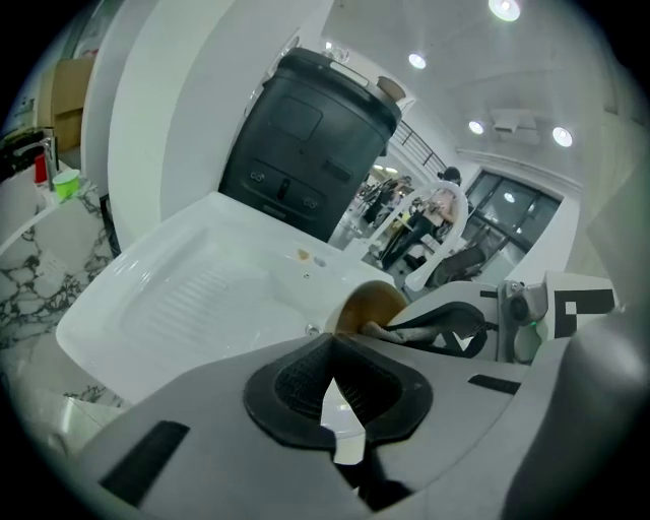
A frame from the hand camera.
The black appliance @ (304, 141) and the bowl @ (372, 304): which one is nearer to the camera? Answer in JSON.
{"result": "bowl"}

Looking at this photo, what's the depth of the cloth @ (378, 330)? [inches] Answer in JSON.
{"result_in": 5.4}

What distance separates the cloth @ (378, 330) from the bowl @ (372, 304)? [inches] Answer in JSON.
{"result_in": 1.0}

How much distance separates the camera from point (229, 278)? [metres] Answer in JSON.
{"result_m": 0.298}

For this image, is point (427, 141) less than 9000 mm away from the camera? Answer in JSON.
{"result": true}

